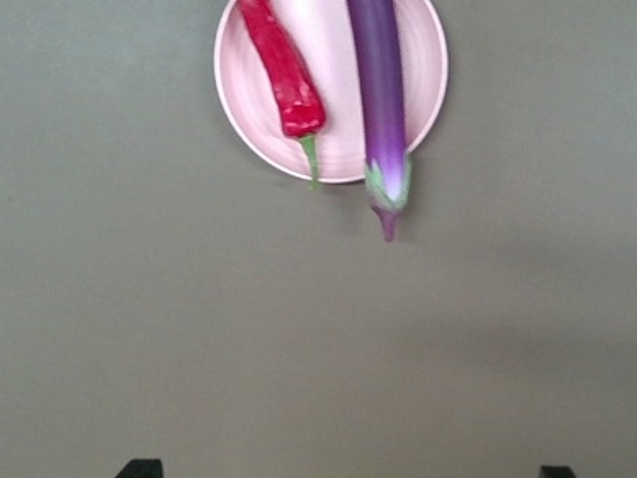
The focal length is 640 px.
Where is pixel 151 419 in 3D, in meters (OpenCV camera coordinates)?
(-0.164, 0.180, 0.645)

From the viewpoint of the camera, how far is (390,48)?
1.687 ft

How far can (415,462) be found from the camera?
2.082ft

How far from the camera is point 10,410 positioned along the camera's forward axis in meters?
0.65

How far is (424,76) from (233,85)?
168mm

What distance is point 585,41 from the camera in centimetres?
55.6

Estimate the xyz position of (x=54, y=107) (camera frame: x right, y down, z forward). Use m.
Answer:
(-0.233, -0.117, 0.600)

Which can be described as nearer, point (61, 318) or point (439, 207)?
point (439, 207)

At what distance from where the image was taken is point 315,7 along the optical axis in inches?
22.26

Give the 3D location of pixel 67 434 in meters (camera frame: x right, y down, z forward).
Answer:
(-0.247, 0.195, 0.653)

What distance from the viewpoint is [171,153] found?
0.60m

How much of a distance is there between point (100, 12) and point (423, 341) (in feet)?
1.37

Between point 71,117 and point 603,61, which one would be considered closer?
point 603,61

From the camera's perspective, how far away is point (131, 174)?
1.987ft

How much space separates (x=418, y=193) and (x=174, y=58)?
0.25m

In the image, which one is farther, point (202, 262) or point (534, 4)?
point (202, 262)

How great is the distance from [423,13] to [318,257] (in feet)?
0.78

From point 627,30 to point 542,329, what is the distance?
0.952ft

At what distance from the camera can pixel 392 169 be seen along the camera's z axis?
522 millimetres

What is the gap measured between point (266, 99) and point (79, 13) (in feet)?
0.58

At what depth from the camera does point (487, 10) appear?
55.9cm
